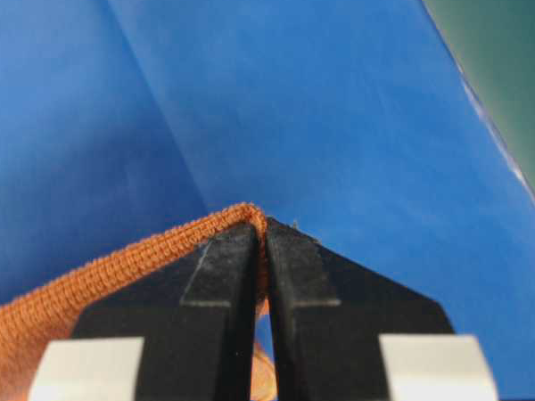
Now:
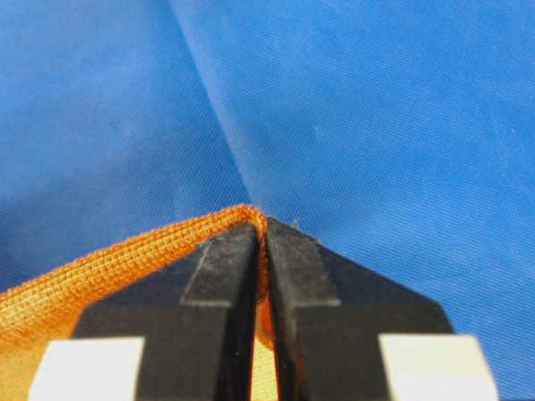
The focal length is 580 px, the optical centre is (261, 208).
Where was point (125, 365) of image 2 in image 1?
on the gripper
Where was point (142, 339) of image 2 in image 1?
on the gripper
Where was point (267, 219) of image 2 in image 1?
on the gripper
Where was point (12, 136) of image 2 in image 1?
out of view
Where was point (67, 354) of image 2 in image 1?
on the gripper
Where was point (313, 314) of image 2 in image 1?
on the gripper
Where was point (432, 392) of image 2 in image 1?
on the gripper
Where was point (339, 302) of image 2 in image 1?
on the gripper
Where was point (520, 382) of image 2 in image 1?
hidden
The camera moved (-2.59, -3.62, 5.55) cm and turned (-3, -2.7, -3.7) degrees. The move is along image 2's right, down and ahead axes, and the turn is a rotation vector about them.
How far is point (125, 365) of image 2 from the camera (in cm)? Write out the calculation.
Same point in image 1: it moves with the camera, so can't triangulate
Estimated depth ≈ 7.7 cm
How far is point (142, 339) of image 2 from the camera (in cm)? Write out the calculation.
Same point in image 1: it moves with the camera, so can't triangulate
Estimated depth ≈ 7.9 cm
